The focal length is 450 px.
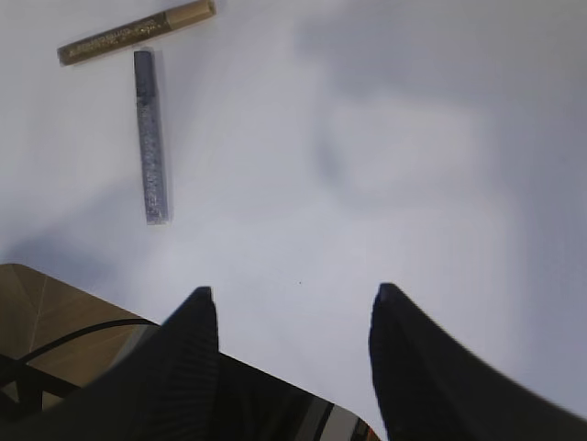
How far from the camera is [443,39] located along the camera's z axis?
0.294m

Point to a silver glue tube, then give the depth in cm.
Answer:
[151, 137], 34.4 cm

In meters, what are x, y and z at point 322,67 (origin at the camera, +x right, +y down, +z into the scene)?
(0.019, -0.095, 0.315)

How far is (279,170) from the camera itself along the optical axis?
333 mm

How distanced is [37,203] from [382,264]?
29.4cm

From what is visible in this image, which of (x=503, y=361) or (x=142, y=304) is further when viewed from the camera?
(x=142, y=304)

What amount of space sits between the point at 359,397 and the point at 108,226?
9.57 inches

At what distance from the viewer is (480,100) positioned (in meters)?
0.295

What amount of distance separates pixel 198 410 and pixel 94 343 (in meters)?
1.339

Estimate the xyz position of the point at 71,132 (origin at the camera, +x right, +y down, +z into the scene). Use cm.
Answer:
(-18.3, -5.8, 37.0)

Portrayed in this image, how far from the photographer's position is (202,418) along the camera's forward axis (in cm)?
10.3

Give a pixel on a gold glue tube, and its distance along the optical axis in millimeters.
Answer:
(138, 31), 333 millimeters

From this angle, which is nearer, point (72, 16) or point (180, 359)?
point (180, 359)

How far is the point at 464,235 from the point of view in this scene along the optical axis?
12.18 inches

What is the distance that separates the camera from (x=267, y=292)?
35.0 centimetres

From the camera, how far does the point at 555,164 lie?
0.290 meters

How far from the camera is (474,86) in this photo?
0.965ft

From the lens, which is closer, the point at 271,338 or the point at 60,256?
the point at 271,338

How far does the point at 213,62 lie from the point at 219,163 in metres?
0.075
